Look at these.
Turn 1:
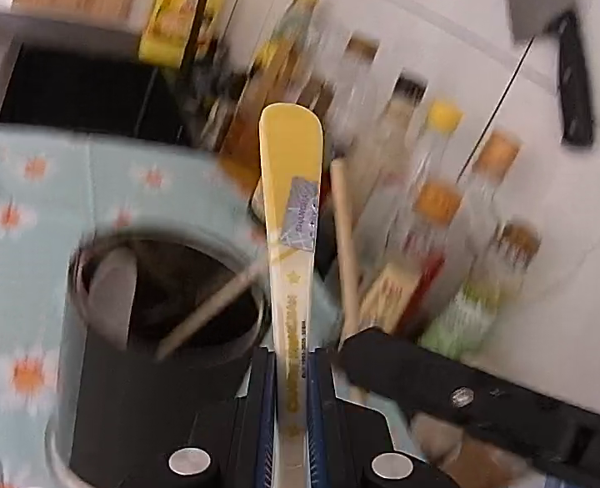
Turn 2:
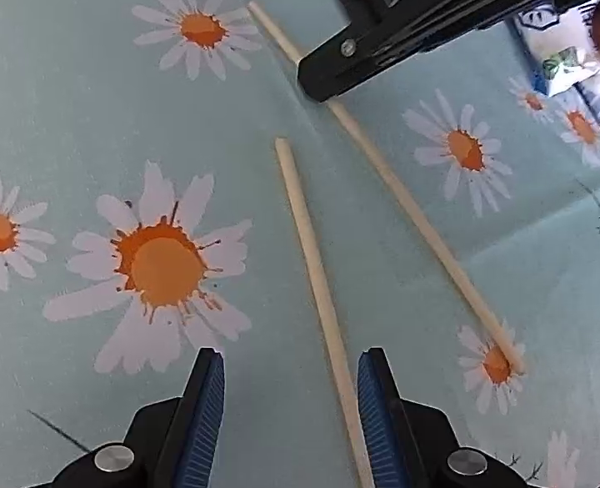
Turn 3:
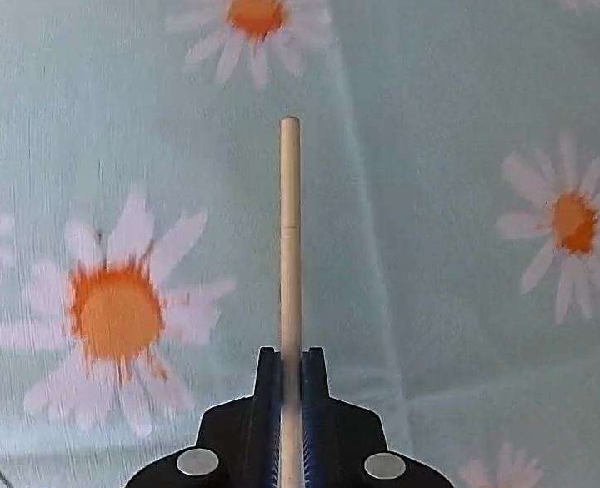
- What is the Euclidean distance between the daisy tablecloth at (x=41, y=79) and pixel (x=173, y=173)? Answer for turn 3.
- The distance is about 0.054 m.
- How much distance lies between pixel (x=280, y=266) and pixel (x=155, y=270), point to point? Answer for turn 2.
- About 0.042 m apart.
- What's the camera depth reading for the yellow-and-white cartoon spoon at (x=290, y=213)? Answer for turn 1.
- The camera is 0.129 m from the yellow-and-white cartoon spoon at (x=290, y=213).
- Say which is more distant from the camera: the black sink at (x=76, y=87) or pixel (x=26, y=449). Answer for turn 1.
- The black sink at (x=76, y=87) sits farther back.
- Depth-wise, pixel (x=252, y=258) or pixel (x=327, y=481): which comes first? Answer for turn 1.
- Pixel (x=327, y=481).
